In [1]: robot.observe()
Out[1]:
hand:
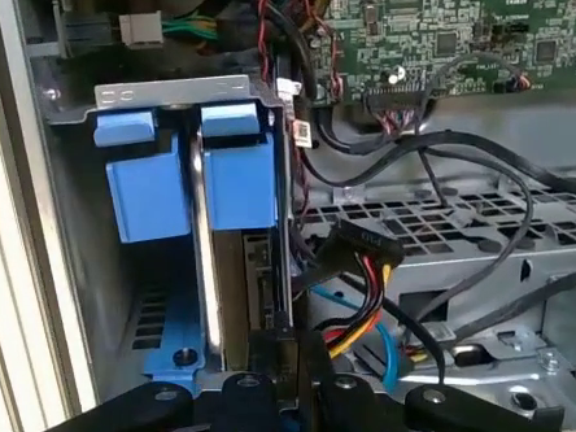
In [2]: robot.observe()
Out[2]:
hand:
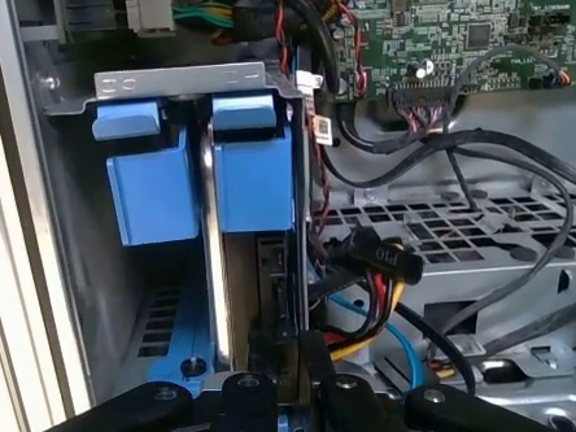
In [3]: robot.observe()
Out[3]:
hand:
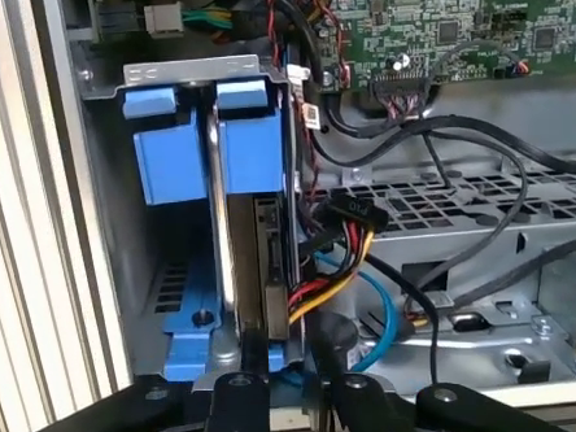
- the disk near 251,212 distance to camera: 190 mm.
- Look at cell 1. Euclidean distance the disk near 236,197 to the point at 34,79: 67 mm.
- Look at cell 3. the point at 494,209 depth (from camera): 285 mm.
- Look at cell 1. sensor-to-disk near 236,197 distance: 158 mm.
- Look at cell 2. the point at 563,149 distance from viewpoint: 310 mm.
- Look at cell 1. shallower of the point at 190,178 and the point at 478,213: The point at 190,178.
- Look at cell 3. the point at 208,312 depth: 234 mm.
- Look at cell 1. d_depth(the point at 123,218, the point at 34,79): 21 mm.
